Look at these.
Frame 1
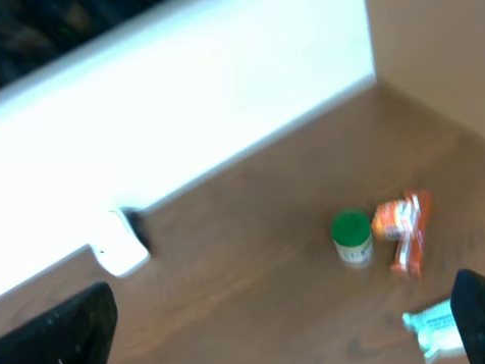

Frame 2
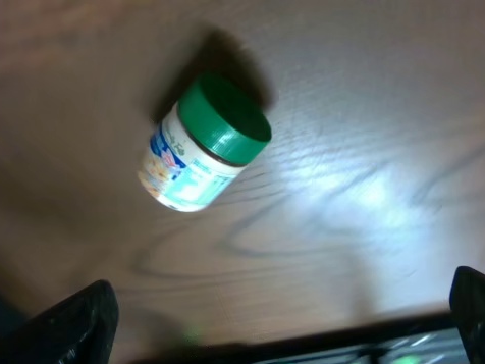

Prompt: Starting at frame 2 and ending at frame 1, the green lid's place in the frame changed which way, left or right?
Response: right

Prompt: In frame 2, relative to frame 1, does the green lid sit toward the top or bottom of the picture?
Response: top

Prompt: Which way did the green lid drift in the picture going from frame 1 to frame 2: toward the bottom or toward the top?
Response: toward the top

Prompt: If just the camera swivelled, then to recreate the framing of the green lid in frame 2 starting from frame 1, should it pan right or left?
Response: right

